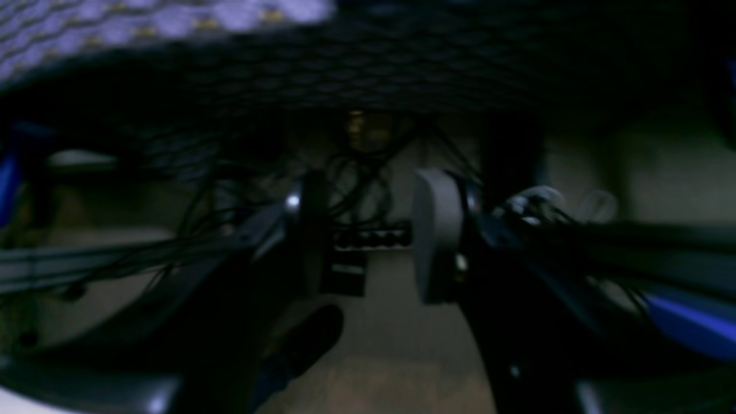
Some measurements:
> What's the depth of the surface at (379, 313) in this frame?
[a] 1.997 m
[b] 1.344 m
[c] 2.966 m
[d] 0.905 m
[d] 0.905 m
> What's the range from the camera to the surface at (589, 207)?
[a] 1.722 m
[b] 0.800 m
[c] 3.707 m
[b] 0.800 m
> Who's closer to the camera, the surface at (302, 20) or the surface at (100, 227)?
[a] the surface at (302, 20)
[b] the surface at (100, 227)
[a] the surface at (302, 20)
